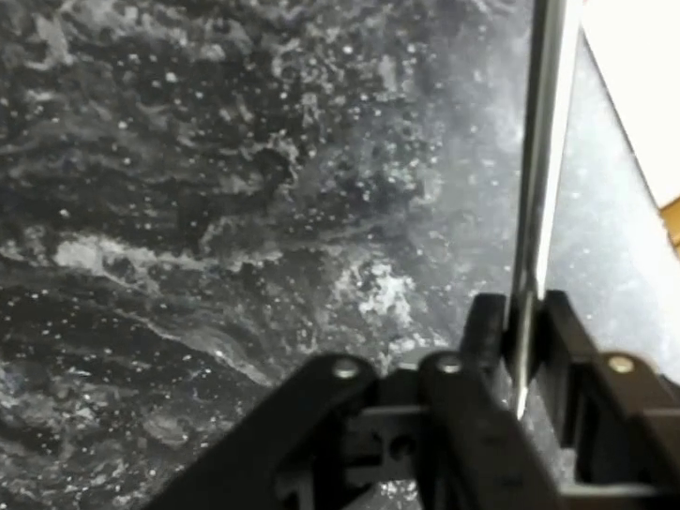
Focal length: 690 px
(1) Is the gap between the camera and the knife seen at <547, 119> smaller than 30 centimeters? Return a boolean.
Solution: True
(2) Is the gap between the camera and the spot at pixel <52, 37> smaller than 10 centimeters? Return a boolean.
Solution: False
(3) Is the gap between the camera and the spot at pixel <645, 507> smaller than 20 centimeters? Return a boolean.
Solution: True
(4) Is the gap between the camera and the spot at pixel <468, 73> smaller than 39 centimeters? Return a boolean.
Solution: True
